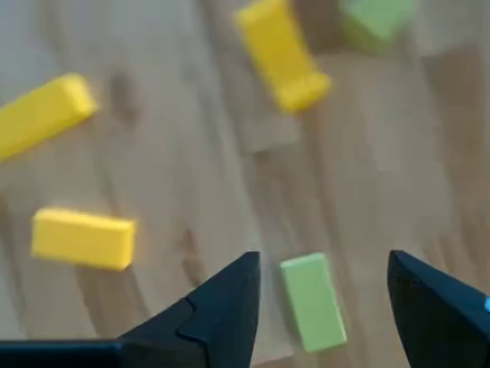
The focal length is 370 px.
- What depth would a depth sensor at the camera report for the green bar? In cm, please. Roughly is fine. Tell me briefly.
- 24 cm.
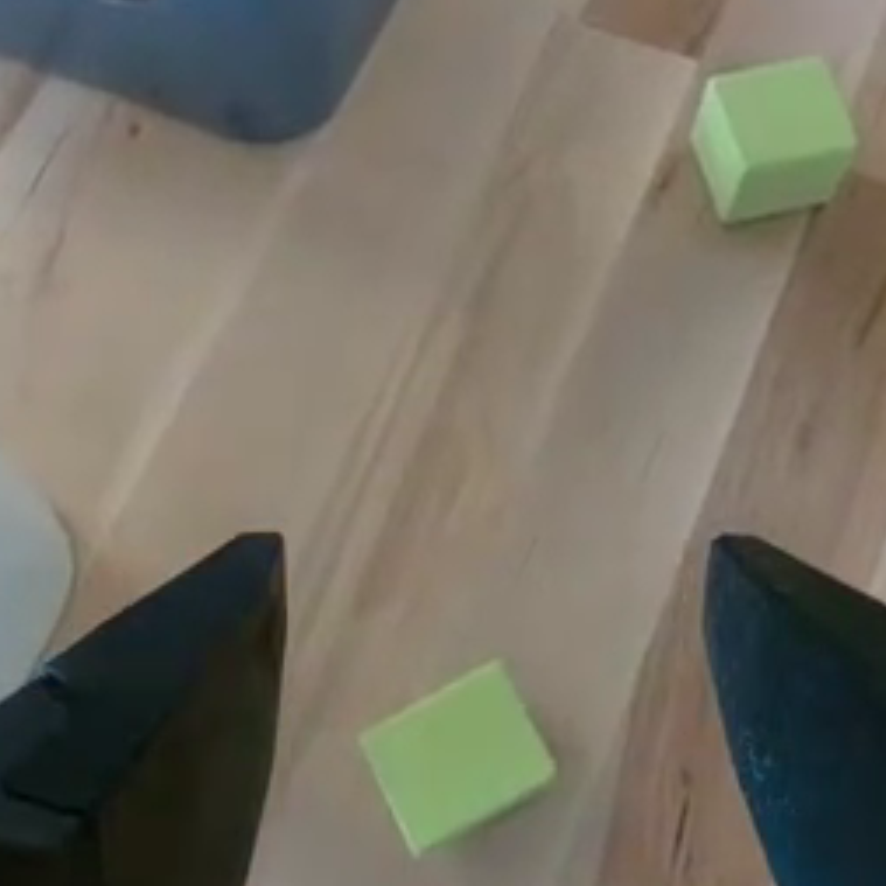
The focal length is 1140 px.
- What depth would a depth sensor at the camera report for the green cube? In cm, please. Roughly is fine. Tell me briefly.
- 25 cm.
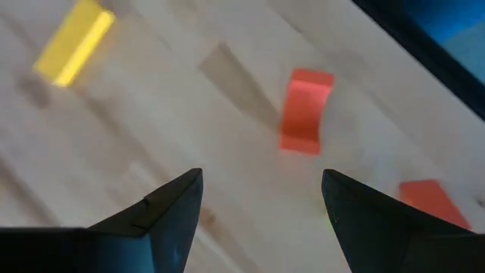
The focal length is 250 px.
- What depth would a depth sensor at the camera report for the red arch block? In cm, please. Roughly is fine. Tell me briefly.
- 20 cm.
